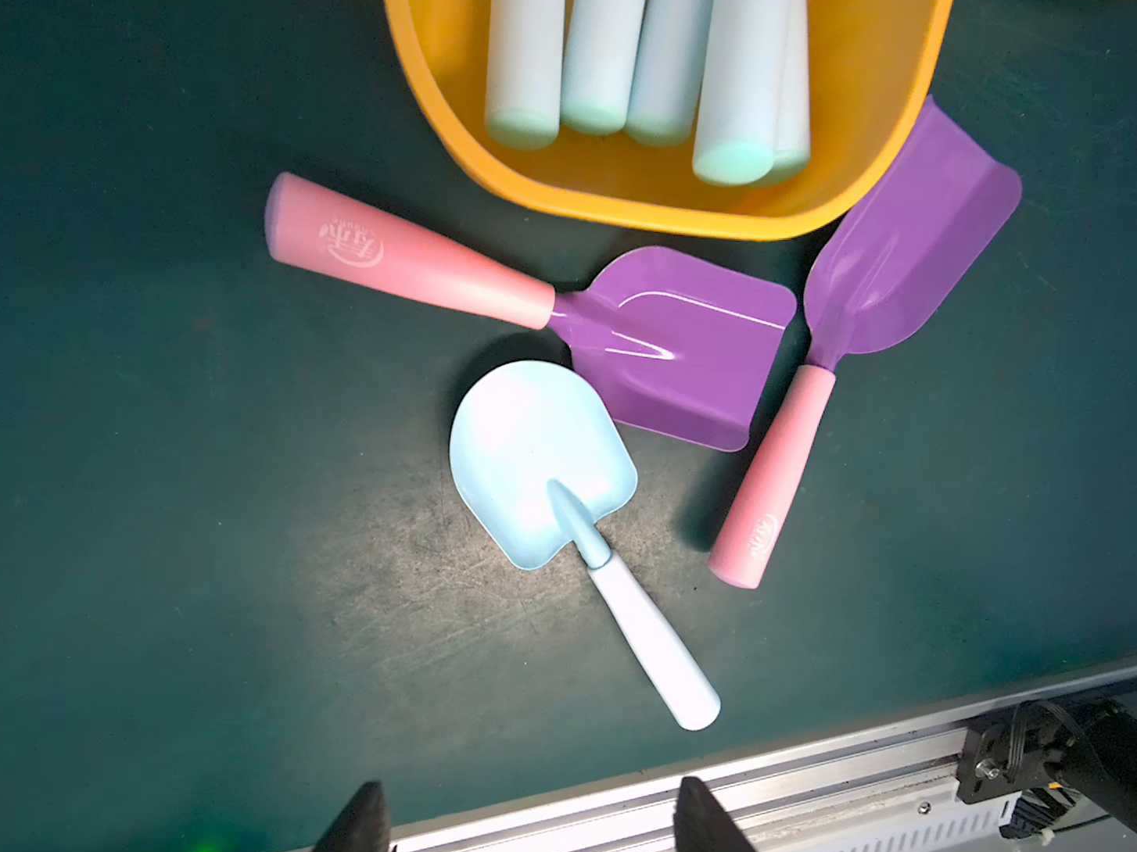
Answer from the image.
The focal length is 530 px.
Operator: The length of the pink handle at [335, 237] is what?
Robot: 4.1 inches
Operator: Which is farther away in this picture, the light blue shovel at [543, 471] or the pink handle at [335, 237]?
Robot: the light blue shovel
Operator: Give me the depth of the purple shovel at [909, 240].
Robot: 9.4 inches
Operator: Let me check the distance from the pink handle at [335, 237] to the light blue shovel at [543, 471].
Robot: 4.8 inches
